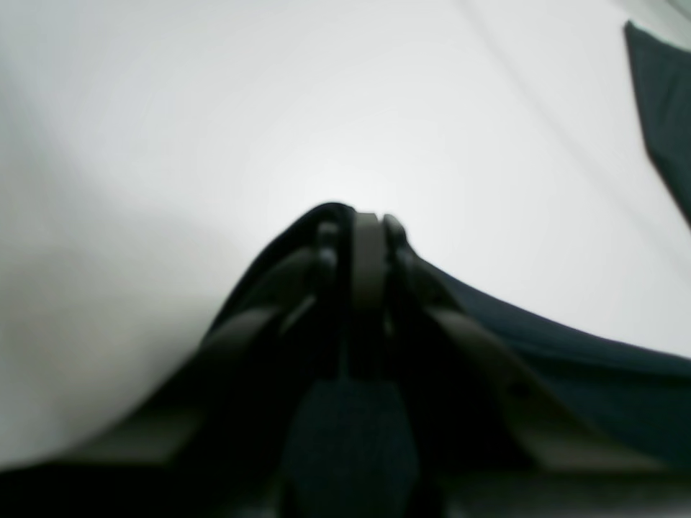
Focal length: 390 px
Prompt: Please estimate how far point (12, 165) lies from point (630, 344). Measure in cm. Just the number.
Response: 33.7

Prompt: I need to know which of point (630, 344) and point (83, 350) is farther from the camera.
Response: point (630, 344)

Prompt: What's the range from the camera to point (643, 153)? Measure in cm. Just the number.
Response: 30.5

